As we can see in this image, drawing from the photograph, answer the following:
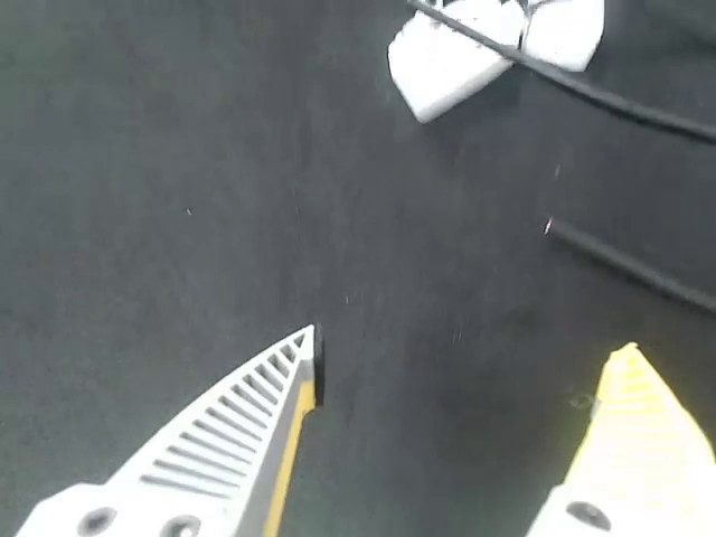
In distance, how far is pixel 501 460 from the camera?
183mm

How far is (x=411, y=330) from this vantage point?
0.651 ft

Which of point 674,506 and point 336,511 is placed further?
point 336,511

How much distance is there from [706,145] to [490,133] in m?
0.092

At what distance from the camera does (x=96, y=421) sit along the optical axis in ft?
0.630

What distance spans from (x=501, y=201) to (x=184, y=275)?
13.5 cm

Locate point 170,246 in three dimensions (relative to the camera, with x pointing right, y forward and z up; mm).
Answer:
(-73, 212, 6)

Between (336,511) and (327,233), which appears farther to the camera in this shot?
(327,233)

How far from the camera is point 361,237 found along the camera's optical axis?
0.691ft

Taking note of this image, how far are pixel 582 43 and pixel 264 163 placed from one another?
0.473ft

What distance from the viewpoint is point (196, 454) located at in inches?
3.39

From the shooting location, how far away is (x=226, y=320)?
0.662ft

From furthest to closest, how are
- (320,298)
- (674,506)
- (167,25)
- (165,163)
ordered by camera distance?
(167,25)
(165,163)
(320,298)
(674,506)

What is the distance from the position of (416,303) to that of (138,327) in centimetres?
11.1

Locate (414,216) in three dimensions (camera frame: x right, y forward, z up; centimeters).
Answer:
(2.9, 21.3, 1.9)

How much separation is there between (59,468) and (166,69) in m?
0.175

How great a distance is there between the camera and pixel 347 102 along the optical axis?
0.230m

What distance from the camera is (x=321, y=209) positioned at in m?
0.215

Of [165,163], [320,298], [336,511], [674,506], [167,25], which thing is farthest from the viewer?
[167,25]

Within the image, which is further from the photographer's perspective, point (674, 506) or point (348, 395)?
point (348, 395)

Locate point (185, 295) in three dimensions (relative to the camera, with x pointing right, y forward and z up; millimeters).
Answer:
(-65, 206, -14)

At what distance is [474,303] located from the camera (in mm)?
201
